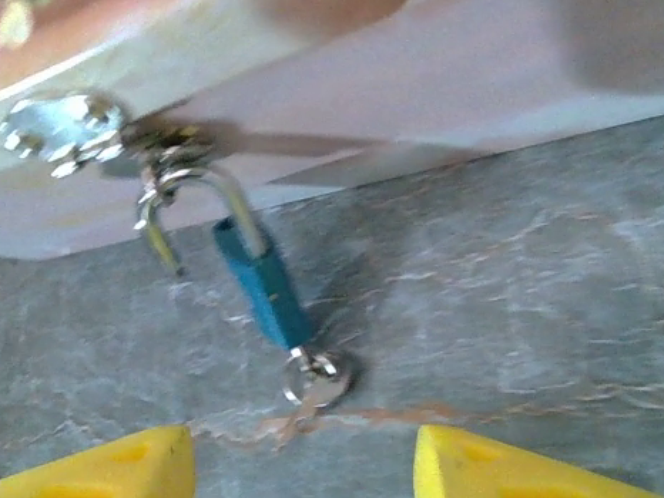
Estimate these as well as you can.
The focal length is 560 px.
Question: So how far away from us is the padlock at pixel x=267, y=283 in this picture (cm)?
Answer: Approximately 11.6 cm.

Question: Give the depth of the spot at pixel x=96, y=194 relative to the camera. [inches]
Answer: It's roughly 5.0 in from the lens.

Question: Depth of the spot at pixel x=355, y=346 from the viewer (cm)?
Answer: That's 13.8 cm.

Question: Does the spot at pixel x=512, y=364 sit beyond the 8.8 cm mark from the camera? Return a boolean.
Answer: true

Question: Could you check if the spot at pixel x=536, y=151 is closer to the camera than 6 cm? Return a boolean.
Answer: false

